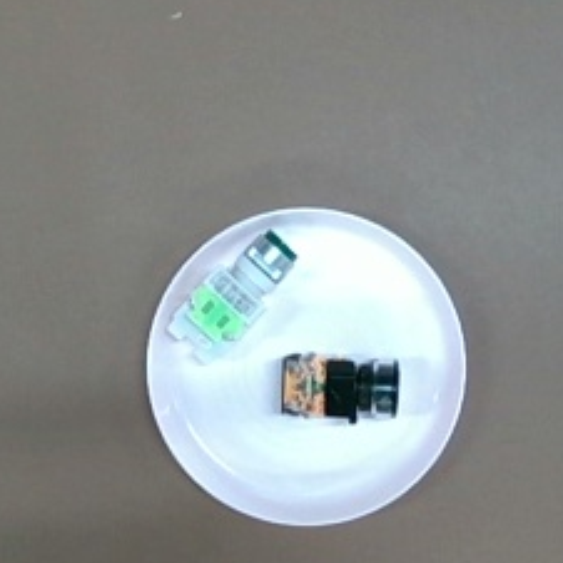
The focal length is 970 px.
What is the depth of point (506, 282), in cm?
56.8
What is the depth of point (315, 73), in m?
0.563
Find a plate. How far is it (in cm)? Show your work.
Location: (362, 300)
Endpoints: (148, 367), (464, 367)
Span in the image = 464 − 148 = 316 px
Actual span ≈ 18.5 cm
Depth = focal length × actual span / span in the image = 970 × 18.5 / 316 = 56.8 cm
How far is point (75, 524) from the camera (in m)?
0.594
